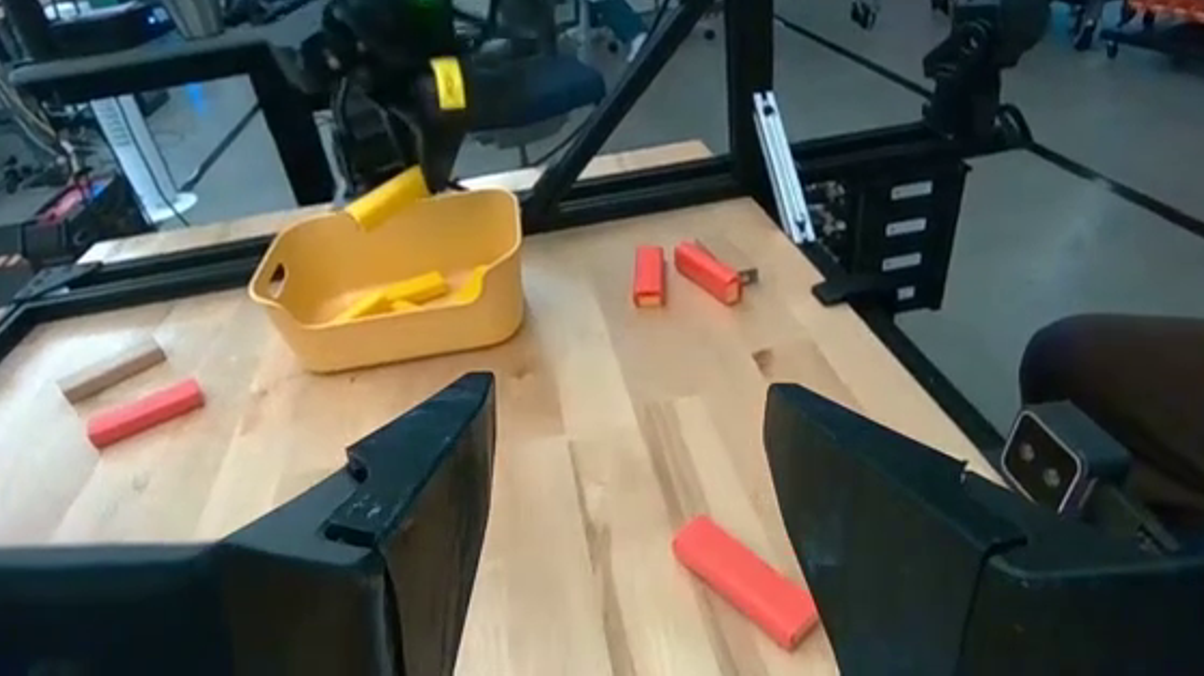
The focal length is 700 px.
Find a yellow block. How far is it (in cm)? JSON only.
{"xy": [401, 190], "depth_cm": 47.2}
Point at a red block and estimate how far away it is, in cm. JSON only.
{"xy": [162, 405], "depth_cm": 51.8}
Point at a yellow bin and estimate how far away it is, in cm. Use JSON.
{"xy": [330, 263], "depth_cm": 62.1}
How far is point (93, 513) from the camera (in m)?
0.449
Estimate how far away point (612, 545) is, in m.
0.380
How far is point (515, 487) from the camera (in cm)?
42.4
